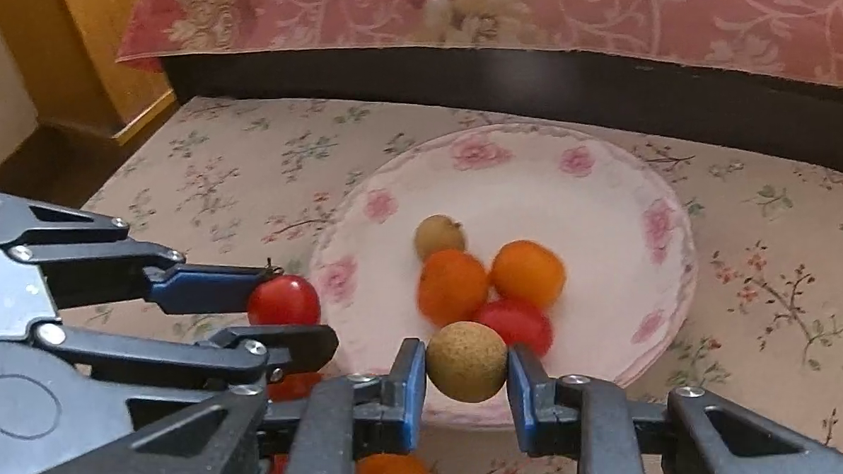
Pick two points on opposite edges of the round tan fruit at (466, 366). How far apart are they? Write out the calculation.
Physical size ≈ 2.2 cm
Edge pixels: (466, 321), (466, 402)
Size in the image = 402 - 321 = 81 px
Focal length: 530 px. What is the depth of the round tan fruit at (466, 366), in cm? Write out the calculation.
Distance = focal length * physical size / size in the image = 530 * 2.2 / 81 = 14.4 cm
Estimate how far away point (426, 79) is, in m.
0.37
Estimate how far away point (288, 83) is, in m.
0.43
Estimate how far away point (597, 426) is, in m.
0.08
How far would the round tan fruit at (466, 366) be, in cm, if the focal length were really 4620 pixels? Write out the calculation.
Distance = focal length * physical size / size in the image = 4620 * 2.2 / 81 = 125.5 cm
